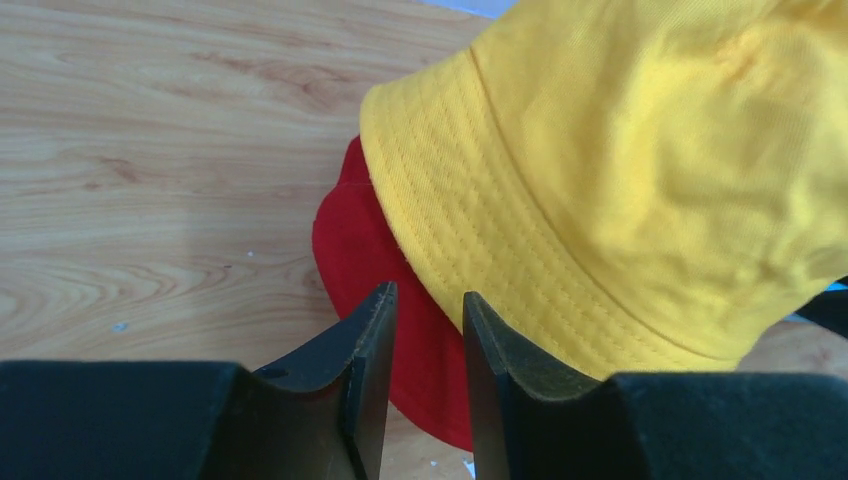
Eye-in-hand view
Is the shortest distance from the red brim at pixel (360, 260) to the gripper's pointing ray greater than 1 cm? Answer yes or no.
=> Yes
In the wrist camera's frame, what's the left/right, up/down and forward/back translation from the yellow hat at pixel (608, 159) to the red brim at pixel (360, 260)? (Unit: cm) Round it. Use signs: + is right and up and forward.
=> [-8, -3, +4]
